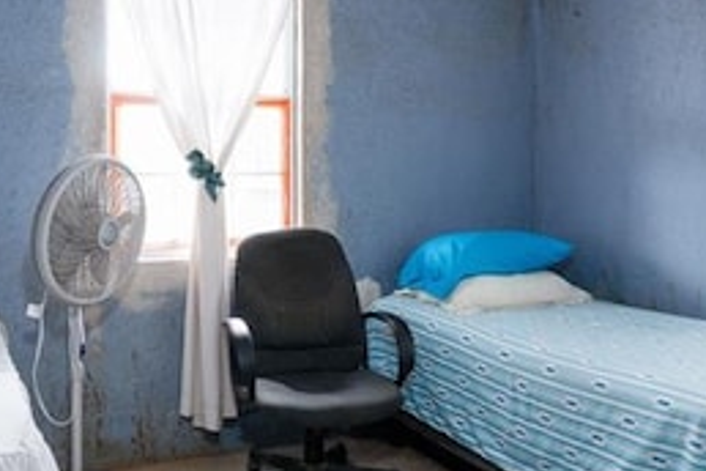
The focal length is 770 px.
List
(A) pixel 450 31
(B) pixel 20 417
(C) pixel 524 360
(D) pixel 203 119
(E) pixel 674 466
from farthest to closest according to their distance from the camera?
(A) pixel 450 31 → (D) pixel 203 119 → (C) pixel 524 360 → (E) pixel 674 466 → (B) pixel 20 417

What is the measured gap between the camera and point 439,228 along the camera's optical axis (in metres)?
3.95

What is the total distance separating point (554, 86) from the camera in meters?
4.06

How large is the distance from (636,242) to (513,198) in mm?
716

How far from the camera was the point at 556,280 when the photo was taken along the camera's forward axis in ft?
11.9

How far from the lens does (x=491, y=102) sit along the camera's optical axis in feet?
13.3

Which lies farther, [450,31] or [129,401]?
[450,31]

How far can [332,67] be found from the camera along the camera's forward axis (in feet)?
11.8

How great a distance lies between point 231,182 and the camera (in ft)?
11.5

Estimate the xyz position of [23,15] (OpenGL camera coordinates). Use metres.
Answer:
(-1.32, 0.88, -2.96)

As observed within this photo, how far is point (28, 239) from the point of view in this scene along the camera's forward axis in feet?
9.98

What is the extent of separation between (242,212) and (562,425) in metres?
1.72

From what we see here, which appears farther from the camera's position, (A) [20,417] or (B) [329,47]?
(B) [329,47]

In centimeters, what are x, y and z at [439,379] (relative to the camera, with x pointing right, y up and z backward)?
(34, -57, -319)

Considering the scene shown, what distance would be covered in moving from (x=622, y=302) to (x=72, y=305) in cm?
250

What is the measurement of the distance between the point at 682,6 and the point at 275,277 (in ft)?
6.88

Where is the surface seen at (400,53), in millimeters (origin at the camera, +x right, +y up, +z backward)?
(227, 905, -3777)

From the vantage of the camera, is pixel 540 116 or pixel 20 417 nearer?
pixel 20 417

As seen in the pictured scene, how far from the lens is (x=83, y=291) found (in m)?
2.77

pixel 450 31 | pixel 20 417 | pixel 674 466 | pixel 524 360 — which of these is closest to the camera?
pixel 20 417

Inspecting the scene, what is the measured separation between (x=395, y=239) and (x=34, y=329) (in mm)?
1715

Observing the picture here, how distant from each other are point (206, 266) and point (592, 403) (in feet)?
5.36

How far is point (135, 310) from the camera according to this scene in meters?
3.30
